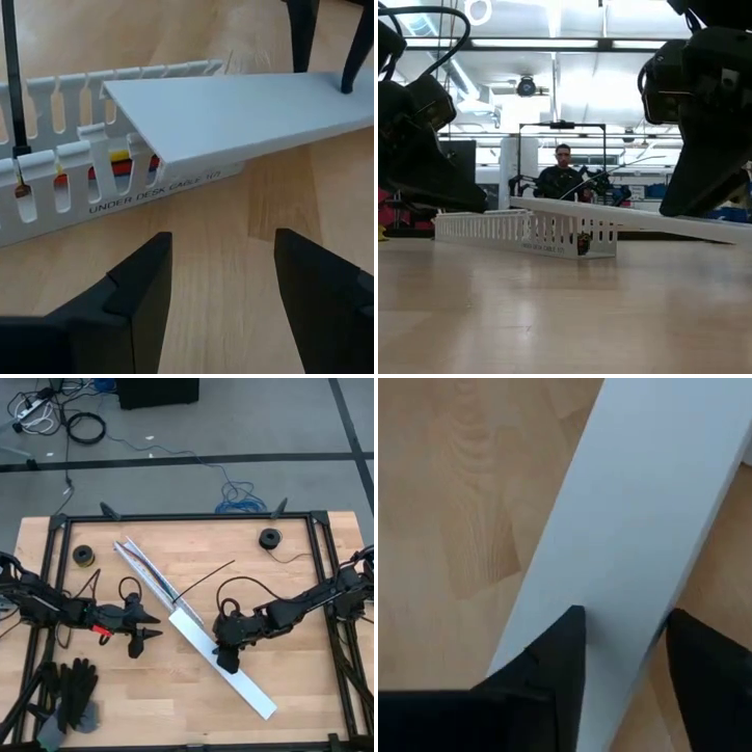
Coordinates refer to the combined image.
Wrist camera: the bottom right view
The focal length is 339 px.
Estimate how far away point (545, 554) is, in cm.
11.2
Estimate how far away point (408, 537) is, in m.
0.203
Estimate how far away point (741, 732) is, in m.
0.061
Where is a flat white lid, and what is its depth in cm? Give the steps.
Position in the image: (641, 523)
Edges: (552, 509), (689, 570)
Span in the image = √((689 - 552)² + (570 - 509)²) = 150 px
True span ≈ 4.8 cm
Depth = focal length × true span / span in the image = 339 × 4.8 / 150 = 10.8 cm
